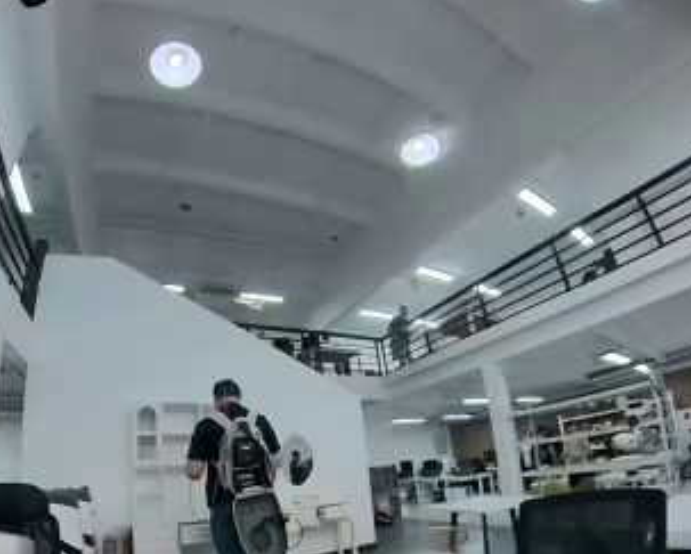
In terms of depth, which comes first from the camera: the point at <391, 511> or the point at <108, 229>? the point at <391, 511>
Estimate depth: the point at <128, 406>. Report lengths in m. around 2.86 meters
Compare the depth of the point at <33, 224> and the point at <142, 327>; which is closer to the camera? the point at <142, 327>
